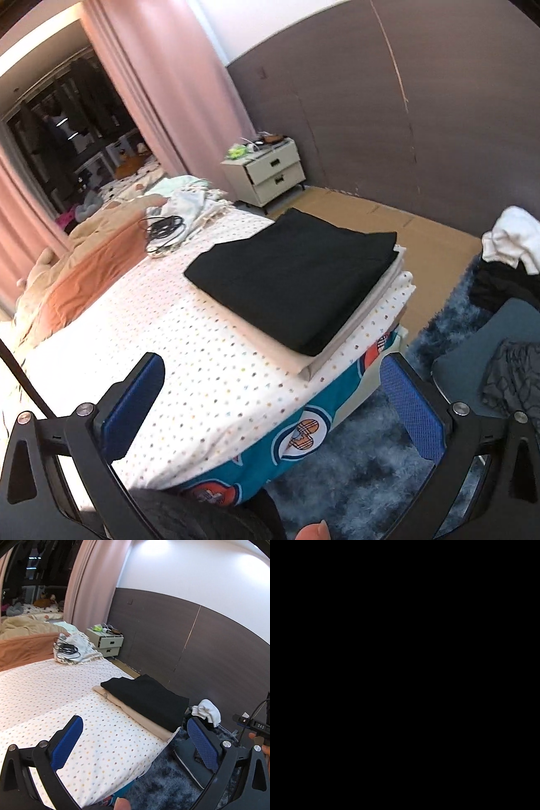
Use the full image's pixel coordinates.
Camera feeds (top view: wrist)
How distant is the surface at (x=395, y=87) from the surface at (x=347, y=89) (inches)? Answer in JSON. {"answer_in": 11.7}
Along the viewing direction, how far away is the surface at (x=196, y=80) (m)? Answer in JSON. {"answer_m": 1.581}
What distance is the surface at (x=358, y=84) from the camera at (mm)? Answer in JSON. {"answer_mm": 1015}
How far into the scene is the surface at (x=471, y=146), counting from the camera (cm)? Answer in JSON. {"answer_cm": 76.8}
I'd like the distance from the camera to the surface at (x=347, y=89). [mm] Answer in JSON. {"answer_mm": 1087}
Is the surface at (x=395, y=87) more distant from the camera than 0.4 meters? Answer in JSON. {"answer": true}
